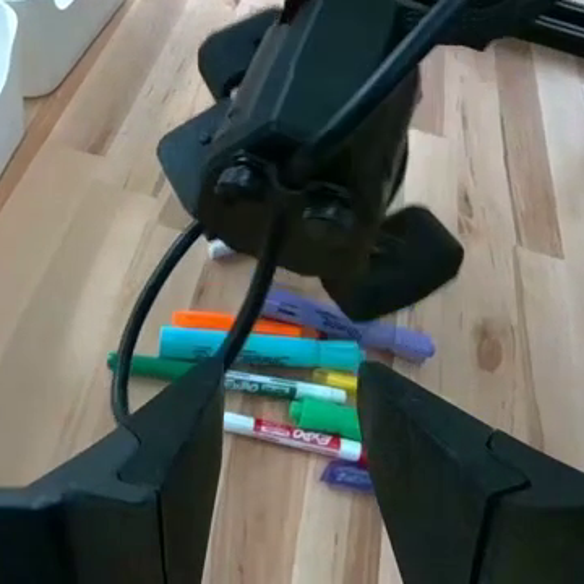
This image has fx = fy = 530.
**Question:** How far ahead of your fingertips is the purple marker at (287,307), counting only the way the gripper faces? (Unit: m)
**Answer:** 0.203

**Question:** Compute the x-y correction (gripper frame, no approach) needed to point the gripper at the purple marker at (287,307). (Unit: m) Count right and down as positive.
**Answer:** 0.010, 0.060

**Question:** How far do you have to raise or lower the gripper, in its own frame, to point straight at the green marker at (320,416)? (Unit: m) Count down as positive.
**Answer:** 0.105

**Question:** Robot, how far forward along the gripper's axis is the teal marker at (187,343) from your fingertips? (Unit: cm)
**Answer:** 17.6

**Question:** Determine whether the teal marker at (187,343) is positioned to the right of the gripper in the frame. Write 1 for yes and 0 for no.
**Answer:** 0

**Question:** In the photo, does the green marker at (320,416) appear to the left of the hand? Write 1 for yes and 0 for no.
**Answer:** 0

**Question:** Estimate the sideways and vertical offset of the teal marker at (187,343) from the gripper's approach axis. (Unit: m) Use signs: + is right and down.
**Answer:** -0.048, 0.072

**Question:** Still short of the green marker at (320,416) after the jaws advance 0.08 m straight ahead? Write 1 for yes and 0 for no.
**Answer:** 1

